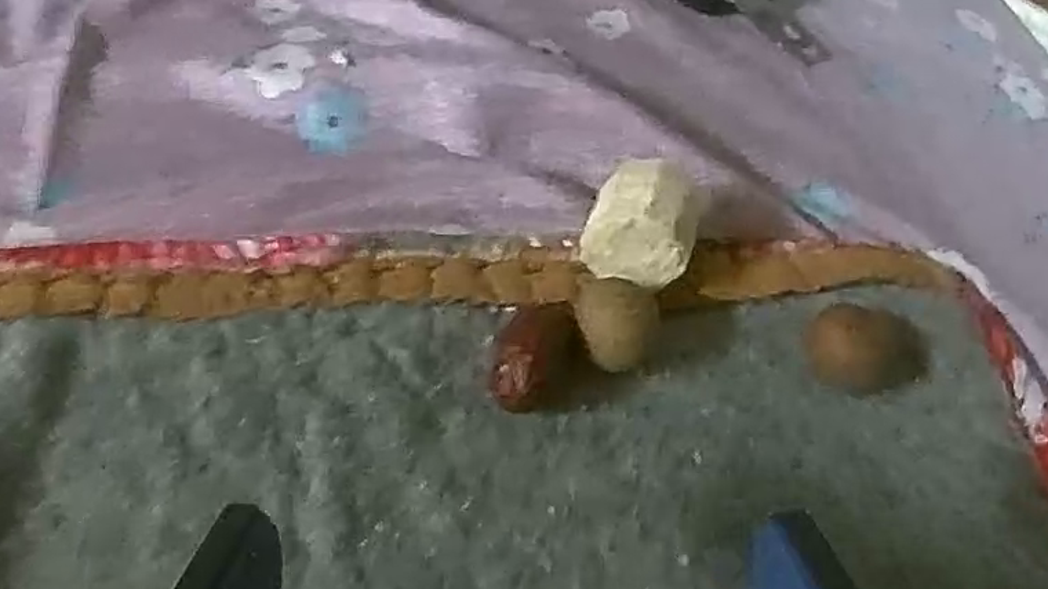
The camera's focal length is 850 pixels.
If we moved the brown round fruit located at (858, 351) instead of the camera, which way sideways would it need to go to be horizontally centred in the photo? left
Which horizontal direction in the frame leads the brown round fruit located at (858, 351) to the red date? left
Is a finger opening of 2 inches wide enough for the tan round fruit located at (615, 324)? yes
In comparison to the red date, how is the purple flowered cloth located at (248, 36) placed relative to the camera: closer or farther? farther
